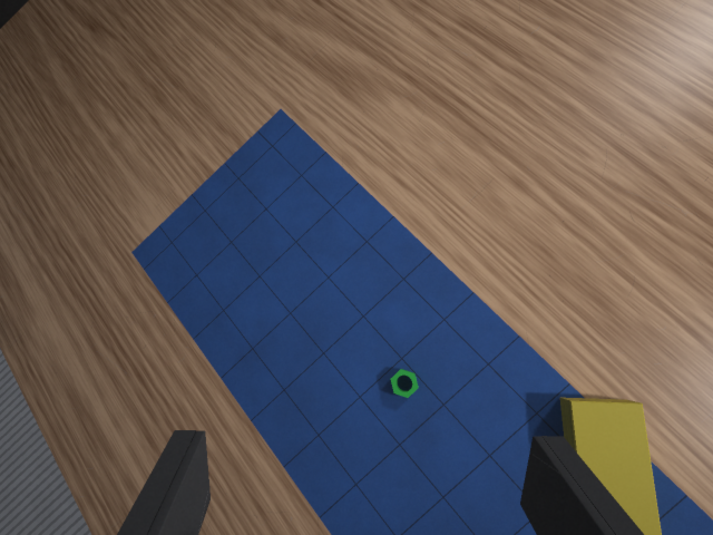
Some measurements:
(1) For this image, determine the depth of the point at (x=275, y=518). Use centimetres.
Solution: 32.2 cm
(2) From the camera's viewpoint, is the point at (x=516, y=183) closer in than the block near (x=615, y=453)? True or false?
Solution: false
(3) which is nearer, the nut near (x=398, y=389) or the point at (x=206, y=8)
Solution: the nut near (x=398, y=389)
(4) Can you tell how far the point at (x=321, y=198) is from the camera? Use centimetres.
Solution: 37.3 cm
